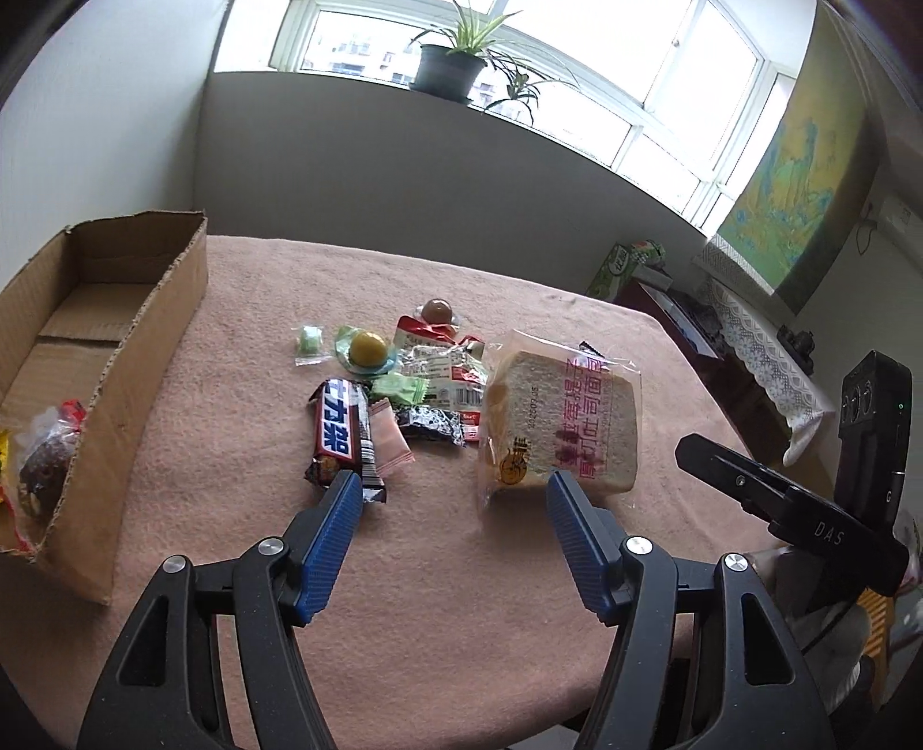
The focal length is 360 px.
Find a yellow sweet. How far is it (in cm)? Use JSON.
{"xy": [367, 350], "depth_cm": 23.2}
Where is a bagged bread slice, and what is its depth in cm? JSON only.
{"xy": [559, 407], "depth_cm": 19.3}
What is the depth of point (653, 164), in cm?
144.6
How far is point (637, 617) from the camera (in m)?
0.050
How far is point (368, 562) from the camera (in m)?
0.148
